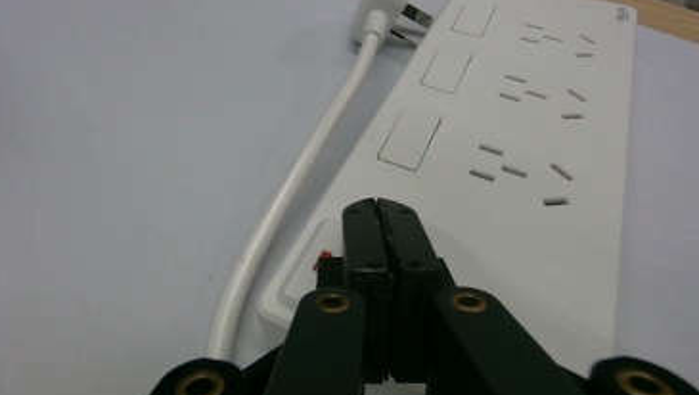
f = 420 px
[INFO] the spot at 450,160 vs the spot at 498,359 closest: the spot at 498,359
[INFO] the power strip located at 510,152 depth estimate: 6 inches
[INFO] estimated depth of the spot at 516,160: 5 inches
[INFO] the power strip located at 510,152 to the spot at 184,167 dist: 5 inches
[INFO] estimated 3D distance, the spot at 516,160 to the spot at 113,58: 8 inches
